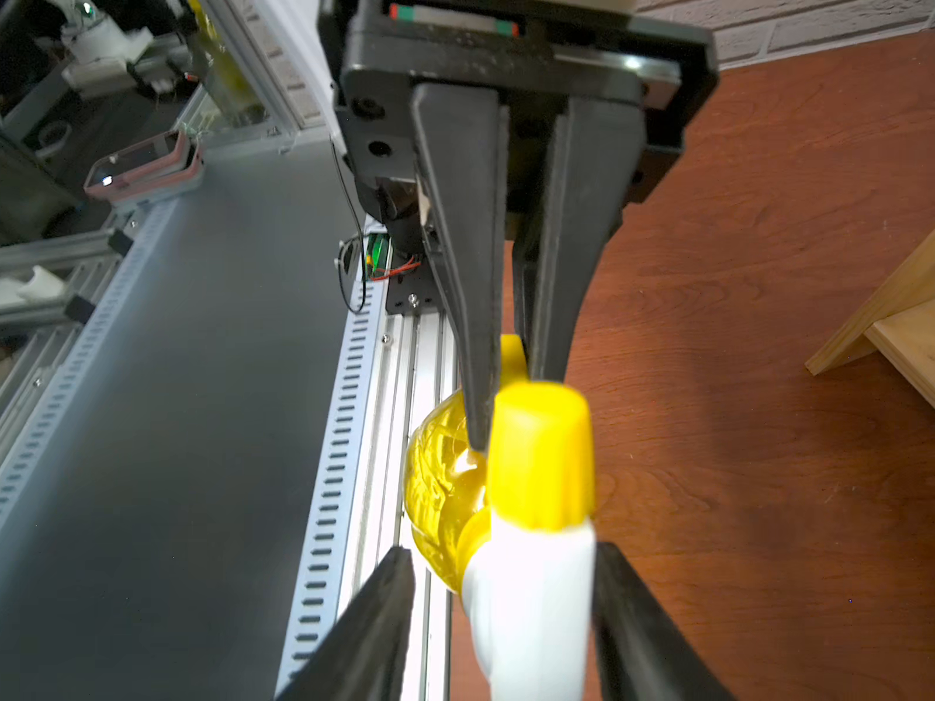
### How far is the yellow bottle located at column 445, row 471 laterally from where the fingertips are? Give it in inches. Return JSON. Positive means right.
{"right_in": -0.7}

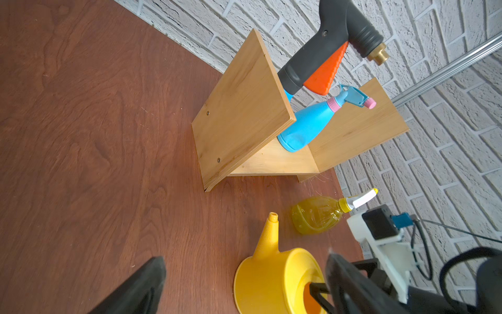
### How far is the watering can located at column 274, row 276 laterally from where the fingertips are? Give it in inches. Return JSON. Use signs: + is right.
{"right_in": 1.5}

